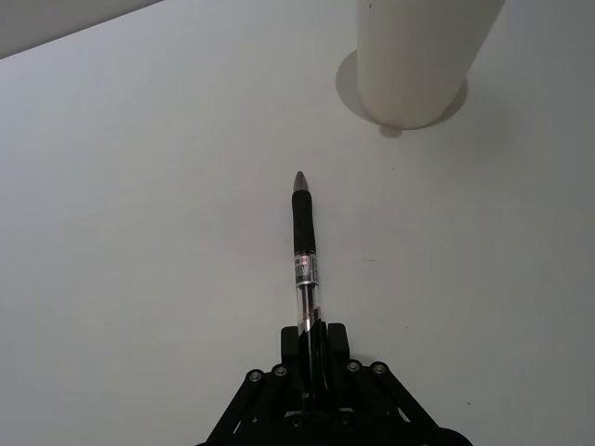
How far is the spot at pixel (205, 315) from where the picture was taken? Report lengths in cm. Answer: Maybe 18.5 cm.
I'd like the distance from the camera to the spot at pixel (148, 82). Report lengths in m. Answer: That's 0.266 m.
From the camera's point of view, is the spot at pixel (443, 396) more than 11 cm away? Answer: yes
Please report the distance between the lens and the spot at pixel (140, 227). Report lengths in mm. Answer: Roughly 207 mm from the viewpoint.
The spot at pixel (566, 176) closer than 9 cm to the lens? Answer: no
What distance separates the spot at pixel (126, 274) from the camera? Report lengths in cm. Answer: Roughly 19.4 cm.
